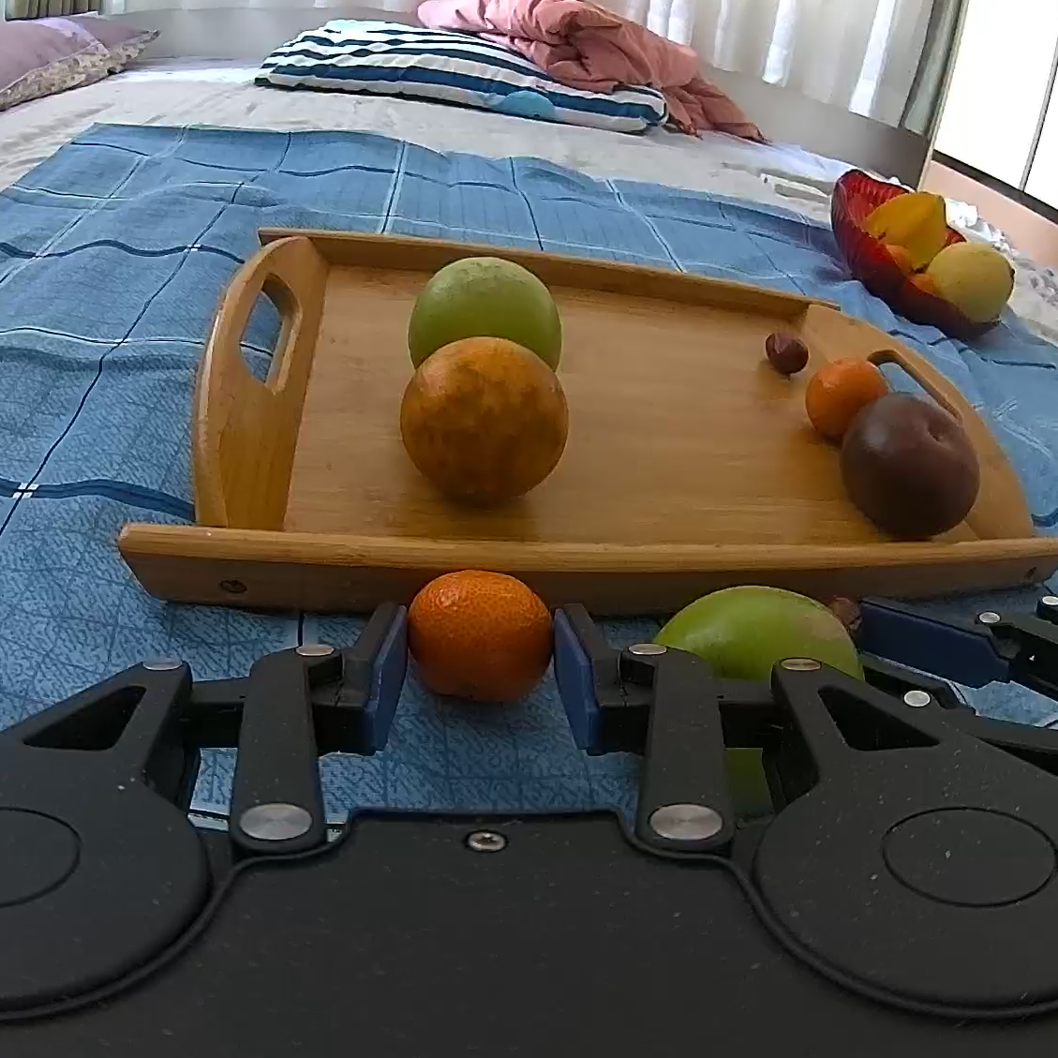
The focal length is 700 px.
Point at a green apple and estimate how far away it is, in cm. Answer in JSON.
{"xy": [475, 297], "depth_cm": 25.1}
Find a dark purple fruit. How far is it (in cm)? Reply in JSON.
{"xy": [907, 457], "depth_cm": 23.9}
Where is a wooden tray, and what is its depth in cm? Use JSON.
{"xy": [693, 479], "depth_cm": 26.7}
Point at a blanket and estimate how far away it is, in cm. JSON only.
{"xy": [573, 38], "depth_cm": 103.9}
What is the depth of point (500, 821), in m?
0.06
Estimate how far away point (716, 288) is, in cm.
41.7
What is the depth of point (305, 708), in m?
0.08
